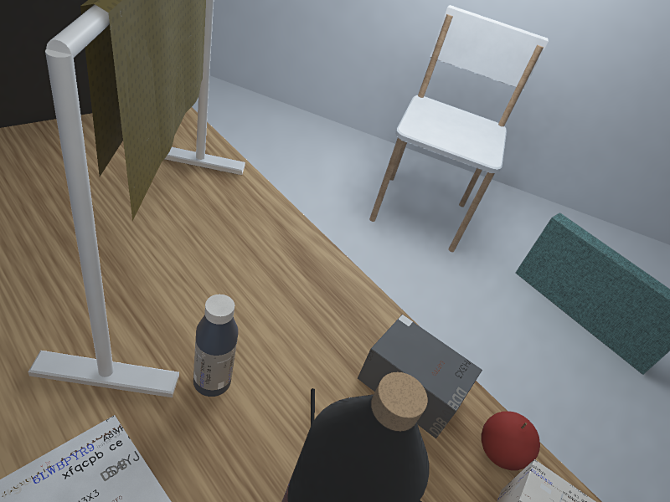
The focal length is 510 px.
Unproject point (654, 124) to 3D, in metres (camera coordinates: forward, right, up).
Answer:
(2.398, 1.508, 0.599)

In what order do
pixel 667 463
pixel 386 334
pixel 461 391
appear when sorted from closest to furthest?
pixel 461 391
pixel 386 334
pixel 667 463

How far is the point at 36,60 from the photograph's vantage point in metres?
0.854

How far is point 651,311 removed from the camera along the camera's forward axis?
6.139 feet

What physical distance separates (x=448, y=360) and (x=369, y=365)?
3.91 inches

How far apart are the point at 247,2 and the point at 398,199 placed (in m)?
1.305

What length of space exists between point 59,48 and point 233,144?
223.6 centimetres

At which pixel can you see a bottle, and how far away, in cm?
(215, 346), 54.1 cm

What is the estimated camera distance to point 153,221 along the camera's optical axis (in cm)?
80.1

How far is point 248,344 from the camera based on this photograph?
0.674 m

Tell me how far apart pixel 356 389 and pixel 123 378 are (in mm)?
284

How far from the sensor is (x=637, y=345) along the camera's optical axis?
1.953 meters

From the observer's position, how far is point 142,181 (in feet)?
1.742

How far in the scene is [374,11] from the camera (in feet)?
8.137

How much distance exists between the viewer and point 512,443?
587 millimetres

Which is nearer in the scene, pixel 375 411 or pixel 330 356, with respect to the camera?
pixel 375 411

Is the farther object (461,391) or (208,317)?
(461,391)

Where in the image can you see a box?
(425, 365)

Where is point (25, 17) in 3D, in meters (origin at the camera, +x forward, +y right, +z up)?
(0.804, -0.490, 0.369)
